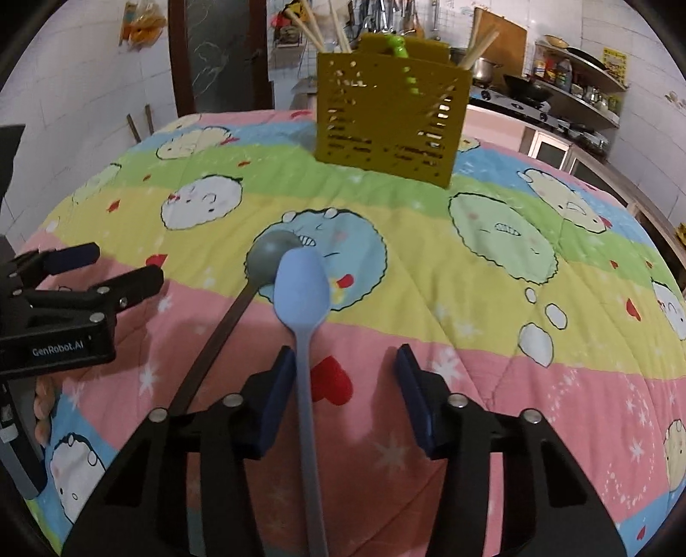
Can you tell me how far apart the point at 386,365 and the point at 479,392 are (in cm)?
5.1

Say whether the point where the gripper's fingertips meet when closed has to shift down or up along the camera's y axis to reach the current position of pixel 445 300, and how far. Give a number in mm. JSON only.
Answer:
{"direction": "up", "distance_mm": 25}

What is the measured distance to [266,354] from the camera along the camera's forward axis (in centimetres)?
12.6

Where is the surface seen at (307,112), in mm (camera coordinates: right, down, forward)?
(-68, -314, 415)

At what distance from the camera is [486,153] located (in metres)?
0.328

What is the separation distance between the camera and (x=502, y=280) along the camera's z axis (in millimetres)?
162

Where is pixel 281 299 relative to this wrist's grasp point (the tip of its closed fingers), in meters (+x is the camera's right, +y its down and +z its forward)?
(-0.036, -0.027, 0.014)

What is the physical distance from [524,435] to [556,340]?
113mm

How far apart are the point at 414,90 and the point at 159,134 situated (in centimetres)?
52.5

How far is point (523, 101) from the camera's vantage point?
940mm

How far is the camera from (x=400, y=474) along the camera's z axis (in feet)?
0.285

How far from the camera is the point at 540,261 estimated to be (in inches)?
6.98

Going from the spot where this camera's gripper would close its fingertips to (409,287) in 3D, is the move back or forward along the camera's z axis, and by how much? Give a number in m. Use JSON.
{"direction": "forward", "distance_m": 0.028}

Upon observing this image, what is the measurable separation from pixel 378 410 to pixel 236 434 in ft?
0.213

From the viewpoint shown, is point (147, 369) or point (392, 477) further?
point (147, 369)

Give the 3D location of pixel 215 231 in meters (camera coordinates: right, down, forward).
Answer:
(-0.102, -0.040, 0.191)

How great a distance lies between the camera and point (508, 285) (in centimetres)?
15.9

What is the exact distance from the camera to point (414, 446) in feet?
0.313

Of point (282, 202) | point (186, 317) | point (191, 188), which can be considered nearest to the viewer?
point (186, 317)

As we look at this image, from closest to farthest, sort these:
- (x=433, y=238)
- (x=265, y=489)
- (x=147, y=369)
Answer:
(x=265, y=489), (x=147, y=369), (x=433, y=238)

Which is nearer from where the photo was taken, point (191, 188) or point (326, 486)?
point (326, 486)

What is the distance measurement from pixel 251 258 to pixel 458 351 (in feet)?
0.438

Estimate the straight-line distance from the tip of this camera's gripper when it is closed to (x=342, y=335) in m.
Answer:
0.010

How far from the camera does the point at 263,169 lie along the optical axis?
0.859 feet

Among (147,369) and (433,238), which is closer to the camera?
(147,369)

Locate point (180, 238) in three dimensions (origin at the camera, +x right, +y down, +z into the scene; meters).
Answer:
(-0.134, -0.036, 0.186)

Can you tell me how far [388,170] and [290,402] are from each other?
0.240 meters
